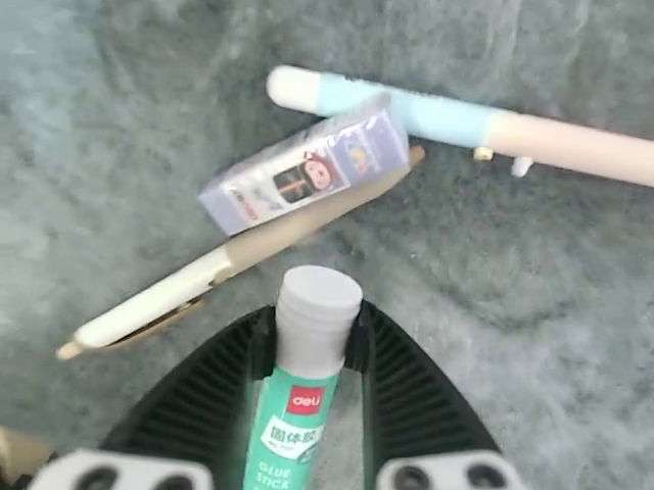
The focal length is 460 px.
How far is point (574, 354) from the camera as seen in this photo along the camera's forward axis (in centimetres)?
16.2

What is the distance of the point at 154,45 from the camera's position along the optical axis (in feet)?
0.445

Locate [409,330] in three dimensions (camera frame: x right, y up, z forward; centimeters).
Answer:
(2.6, -3.0, 16.2)

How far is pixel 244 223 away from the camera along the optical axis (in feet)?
0.455

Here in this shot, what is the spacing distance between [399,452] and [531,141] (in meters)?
0.092

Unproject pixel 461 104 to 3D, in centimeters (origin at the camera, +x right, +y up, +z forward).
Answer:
(3.5, 4.0, 12.9)

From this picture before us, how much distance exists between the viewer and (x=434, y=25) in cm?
12.9

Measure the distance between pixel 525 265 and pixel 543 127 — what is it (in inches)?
1.83

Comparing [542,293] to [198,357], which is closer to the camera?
[198,357]

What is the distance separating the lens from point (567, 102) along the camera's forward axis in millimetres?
134

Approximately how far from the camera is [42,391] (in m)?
0.182

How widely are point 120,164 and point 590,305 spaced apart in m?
0.162

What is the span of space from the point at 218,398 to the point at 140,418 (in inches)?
0.63

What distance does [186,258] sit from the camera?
0.520 ft

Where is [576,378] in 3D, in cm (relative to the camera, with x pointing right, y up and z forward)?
(8.6, -4.7, 16.4)

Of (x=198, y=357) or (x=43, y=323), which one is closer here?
(x=198, y=357)

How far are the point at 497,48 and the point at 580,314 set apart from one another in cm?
9.1

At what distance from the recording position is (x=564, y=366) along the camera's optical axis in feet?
0.536

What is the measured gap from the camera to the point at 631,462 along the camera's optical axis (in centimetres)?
17.5

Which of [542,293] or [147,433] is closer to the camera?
[147,433]

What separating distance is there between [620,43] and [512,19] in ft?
0.102
